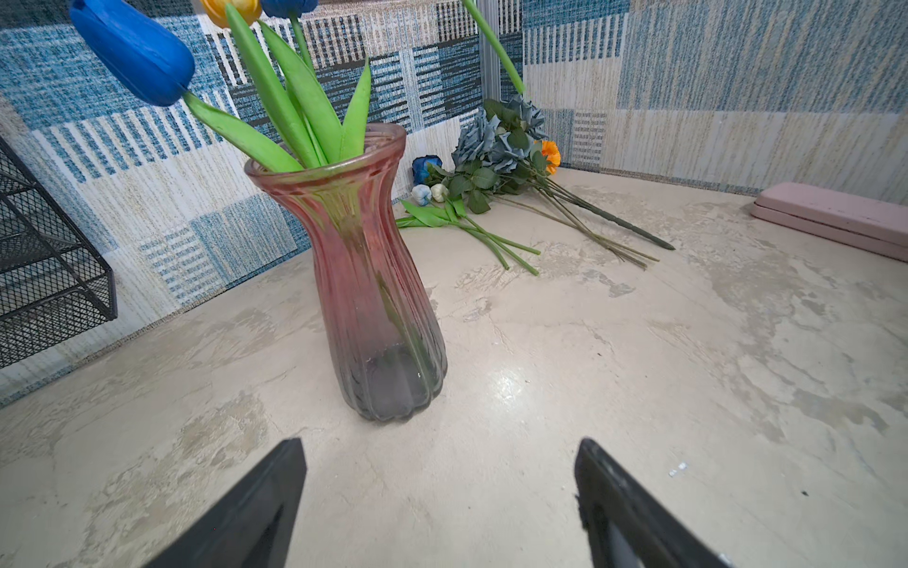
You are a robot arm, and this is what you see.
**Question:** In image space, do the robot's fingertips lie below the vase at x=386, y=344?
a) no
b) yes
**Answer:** b) yes

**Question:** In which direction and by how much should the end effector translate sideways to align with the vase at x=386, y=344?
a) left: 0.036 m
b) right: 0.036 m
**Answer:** a) left: 0.036 m

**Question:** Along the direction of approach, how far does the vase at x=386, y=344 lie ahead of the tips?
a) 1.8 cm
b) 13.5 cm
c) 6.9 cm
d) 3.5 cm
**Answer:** b) 13.5 cm

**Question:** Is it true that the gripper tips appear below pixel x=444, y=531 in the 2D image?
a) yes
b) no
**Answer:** b) no

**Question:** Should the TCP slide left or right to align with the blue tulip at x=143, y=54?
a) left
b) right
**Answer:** a) left

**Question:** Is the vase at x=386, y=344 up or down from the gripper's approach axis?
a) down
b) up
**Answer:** a) down

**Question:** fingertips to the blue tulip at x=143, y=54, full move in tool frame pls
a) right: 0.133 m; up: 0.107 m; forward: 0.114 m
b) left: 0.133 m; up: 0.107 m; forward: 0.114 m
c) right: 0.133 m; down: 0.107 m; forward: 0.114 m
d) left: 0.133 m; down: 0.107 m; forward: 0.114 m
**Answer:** b) left: 0.133 m; up: 0.107 m; forward: 0.114 m

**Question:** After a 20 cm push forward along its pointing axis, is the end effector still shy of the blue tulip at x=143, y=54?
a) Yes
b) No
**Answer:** b) No

